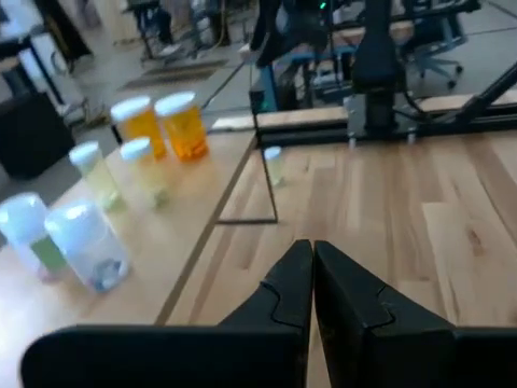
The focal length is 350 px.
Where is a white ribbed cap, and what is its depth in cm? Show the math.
Location: (136, 149)
Edges: (120, 155), (149, 143)
Span in the image = sqrt((149 - 120)^2 + (155 - 143)^2) = 31 px
Physical span: about 2.6 cm
Distance = focal length * physical span / span in the image = 350 * 2.6 / 31 = 29.4 cm
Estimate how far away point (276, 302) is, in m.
0.066
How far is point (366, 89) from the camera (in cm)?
61.5
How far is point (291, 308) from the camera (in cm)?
6.4
